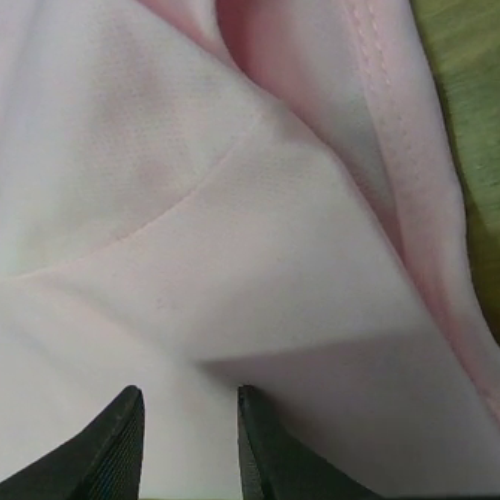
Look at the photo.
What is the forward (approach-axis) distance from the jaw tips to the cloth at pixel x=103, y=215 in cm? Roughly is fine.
Approx. 5 cm.

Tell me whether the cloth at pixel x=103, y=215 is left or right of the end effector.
Left.

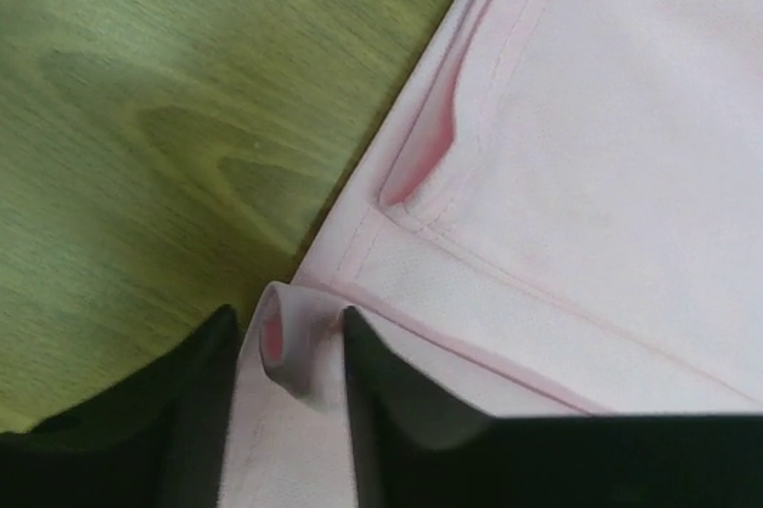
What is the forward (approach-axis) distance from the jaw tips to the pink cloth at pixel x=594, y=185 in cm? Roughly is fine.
Approx. 4 cm.

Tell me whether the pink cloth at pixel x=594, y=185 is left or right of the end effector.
Right.

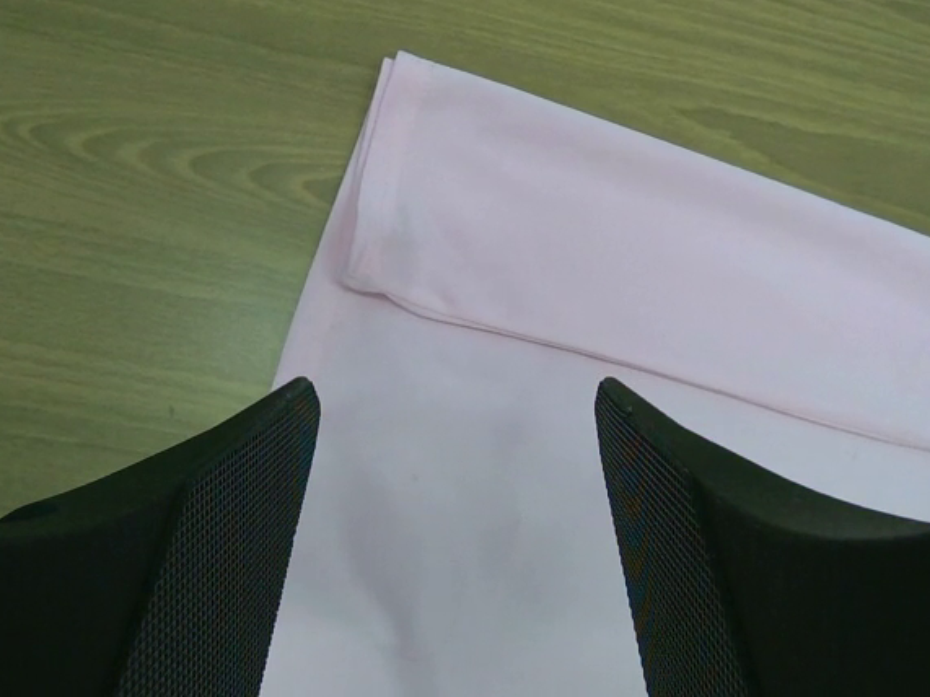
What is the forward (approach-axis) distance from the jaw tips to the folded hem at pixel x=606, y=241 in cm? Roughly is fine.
Approx. 13 cm.

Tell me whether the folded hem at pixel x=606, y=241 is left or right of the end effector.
Right.

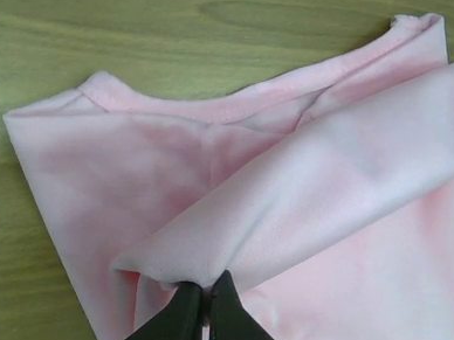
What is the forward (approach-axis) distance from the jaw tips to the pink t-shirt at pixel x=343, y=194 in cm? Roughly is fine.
Approx. 4 cm.

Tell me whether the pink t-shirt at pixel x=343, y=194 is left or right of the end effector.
Right.

